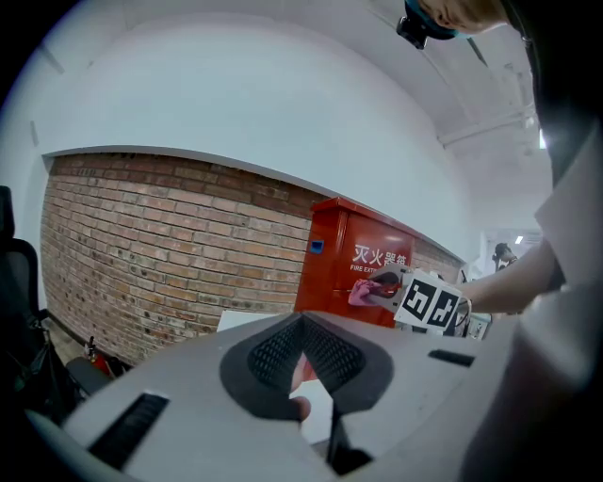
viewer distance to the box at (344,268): 333 millimeters
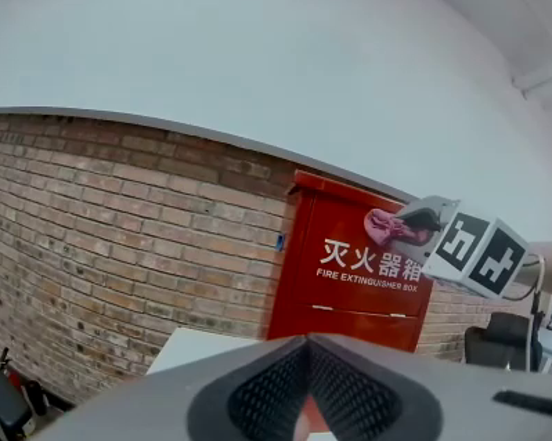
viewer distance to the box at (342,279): 341 millimeters
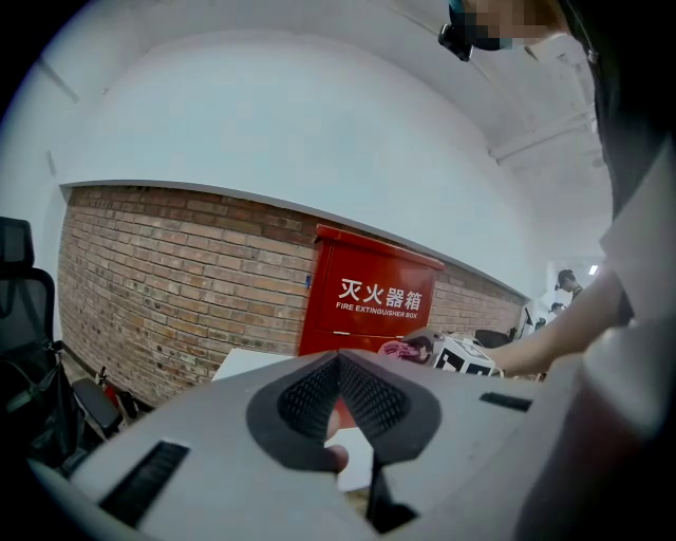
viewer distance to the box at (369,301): 351 millimeters
